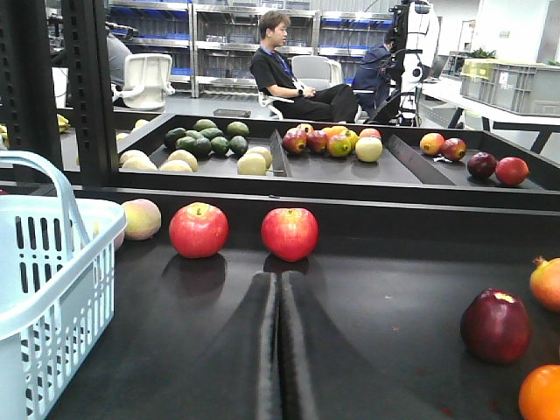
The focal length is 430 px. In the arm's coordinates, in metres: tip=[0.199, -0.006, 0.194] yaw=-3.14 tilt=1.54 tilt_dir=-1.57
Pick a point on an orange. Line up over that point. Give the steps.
Orange: at (539, 393)
Where the gripper would land: below the picture
Gap right in the picture ≈ 0.271 m
Gap up in the picture ≈ 0.208 m
Picture right, in the arm's axes = (cos(yaw), sin(yaw)) = (cos(-3.14), sin(-3.14)) = (-1.000, -0.002)
Picture up, in the arm's axes = (-sin(yaw), cos(yaw)) = (0.002, -1.000)
Move = gap right × picture right + gap up × picture up = 0.271 × (-1.000, -0.002) + 0.208 × (0.002, -1.000) = (-0.271, -0.209) m
Goal = tip + move = (0.199, -0.006) + (-0.271, -0.209) = (-0.072, -0.215) m
Distance to move = √((-0.271)² + (-0.209)²) = 0.342 m
Lined up before moving (within 0.02 m)? 0.342 ≥ 0.02, so no
